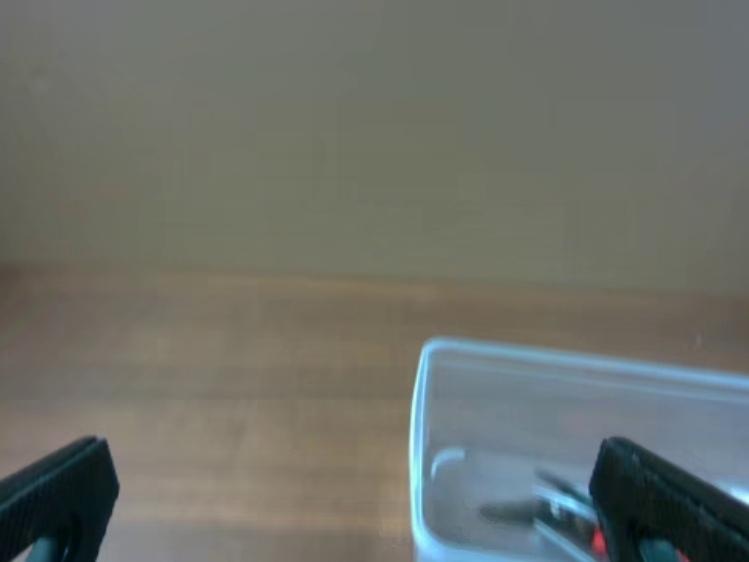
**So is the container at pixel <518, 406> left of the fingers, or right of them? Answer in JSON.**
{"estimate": "right"}

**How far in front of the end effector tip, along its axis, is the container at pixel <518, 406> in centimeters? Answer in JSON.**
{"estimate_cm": 27.6}

